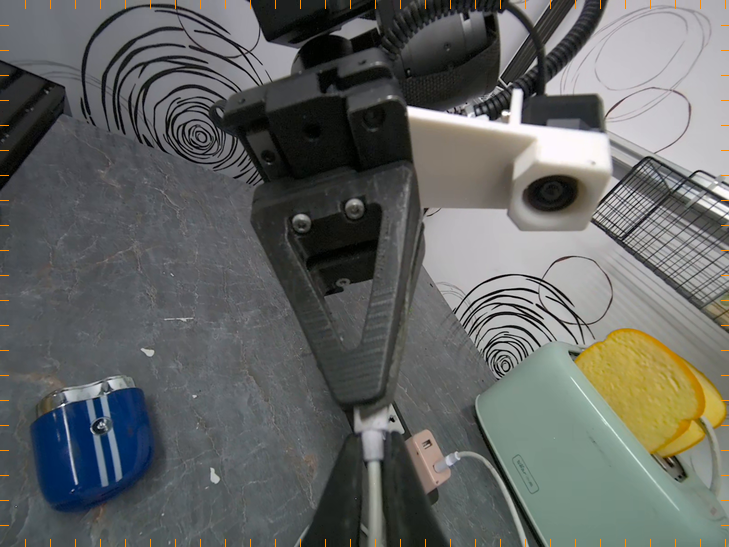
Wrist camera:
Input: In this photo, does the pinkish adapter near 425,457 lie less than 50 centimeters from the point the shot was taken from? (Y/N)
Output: Y
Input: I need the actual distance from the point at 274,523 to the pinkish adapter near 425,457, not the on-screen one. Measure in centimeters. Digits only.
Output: 12.9
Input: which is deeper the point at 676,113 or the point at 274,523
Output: point at 676,113
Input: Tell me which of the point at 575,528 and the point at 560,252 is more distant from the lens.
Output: point at 560,252
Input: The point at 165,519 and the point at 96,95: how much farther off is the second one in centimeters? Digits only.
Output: 28.8
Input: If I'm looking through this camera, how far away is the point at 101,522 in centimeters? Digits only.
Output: 19.4
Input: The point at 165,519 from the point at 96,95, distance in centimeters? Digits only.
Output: 58.4
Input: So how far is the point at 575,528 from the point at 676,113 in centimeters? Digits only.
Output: 58.3
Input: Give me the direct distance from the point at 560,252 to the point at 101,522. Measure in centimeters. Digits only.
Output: 68.7
